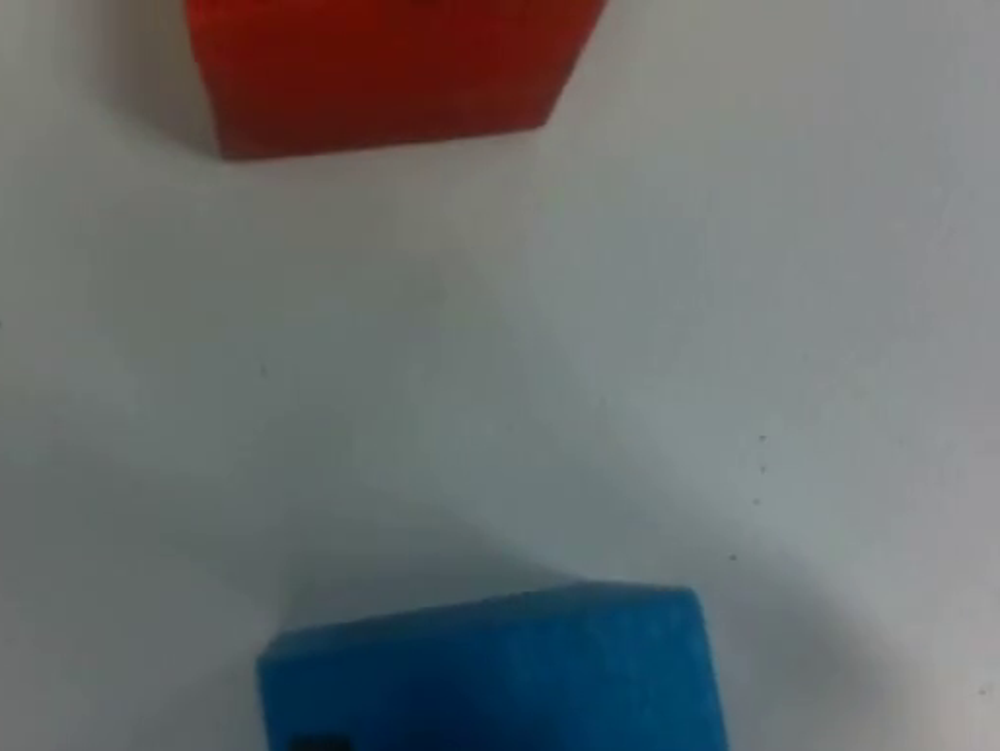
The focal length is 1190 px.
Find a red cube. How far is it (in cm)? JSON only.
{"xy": [378, 69], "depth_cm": 15.0}
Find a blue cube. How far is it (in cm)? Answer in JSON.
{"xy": [535, 748], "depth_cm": 12.0}
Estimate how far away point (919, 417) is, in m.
0.175
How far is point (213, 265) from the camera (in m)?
0.173
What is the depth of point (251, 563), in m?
0.171
